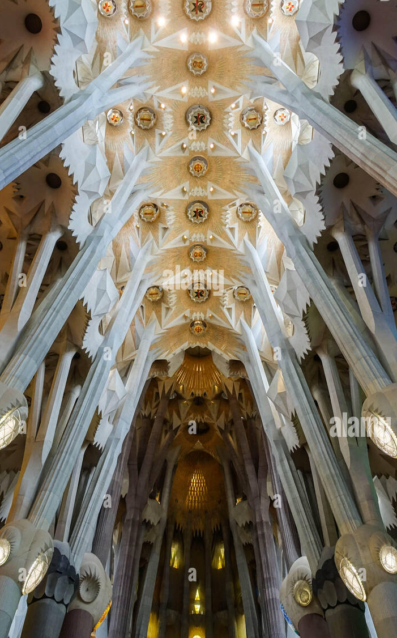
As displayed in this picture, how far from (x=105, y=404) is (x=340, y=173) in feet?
30.8

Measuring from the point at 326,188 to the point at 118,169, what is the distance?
6.86 metres

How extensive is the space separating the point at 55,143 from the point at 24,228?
2.80 m

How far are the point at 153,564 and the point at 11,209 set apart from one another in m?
16.2

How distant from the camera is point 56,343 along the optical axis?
14178 mm

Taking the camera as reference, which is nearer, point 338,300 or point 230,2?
point 338,300

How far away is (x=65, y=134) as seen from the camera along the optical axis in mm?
11024

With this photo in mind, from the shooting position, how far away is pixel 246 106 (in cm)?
1812

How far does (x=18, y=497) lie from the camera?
11468 mm

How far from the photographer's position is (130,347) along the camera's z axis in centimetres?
2028

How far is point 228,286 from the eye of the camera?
21631mm

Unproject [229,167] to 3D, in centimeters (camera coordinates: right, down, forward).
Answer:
(104, -512, 1891)

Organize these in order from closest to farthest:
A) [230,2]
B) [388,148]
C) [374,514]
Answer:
[388,148] < [374,514] < [230,2]

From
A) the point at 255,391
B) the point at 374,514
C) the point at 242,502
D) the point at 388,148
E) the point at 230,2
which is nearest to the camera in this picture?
the point at 388,148

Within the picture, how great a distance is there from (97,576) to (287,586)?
4.85 metres

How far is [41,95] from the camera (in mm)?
11636

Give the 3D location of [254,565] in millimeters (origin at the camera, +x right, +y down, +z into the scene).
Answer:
(2359, 10483, 24098)

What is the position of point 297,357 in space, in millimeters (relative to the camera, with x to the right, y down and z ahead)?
(2700, 1053, 15326)

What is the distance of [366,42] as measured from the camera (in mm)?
11120

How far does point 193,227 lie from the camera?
20.4m

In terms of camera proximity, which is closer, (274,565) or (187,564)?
(274,565)

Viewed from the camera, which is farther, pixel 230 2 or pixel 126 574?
pixel 126 574

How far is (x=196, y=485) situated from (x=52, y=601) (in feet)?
53.6
